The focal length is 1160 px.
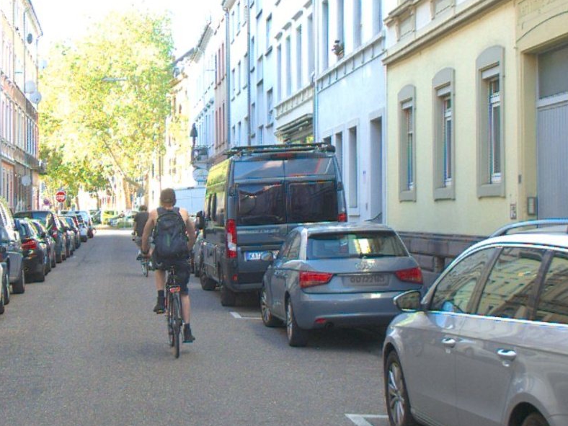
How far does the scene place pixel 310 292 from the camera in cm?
1391

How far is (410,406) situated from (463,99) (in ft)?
40.7

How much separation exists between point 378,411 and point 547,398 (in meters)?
4.04

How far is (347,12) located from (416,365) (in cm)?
2254

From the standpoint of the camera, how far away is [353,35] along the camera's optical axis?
29.0 metres

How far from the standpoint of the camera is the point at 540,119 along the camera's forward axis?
17027 millimetres

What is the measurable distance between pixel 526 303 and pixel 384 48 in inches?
777

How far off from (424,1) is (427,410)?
15.3m

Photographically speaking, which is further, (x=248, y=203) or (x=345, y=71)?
(x=345, y=71)

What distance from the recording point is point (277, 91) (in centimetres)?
4231

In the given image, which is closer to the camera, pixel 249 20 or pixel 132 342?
pixel 132 342

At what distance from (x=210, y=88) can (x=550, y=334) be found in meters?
67.9

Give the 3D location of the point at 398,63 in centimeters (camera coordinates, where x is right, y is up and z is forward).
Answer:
(237, 295, 2456)

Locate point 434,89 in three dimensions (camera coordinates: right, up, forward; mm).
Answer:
(2752, 2191, 21971)

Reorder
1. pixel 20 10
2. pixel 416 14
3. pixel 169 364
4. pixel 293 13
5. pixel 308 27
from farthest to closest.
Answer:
pixel 20 10
pixel 293 13
pixel 308 27
pixel 416 14
pixel 169 364

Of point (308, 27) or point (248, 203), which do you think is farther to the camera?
point (308, 27)

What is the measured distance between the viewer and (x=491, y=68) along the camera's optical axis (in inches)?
734

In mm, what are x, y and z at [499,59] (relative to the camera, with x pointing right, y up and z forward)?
(3237, 2225, 18080)

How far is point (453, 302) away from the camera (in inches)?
307

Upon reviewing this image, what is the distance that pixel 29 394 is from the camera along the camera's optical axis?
391 inches

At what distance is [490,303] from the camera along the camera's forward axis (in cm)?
676

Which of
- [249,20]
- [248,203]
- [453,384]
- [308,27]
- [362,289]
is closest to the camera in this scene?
[453,384]

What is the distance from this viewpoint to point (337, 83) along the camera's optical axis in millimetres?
31072
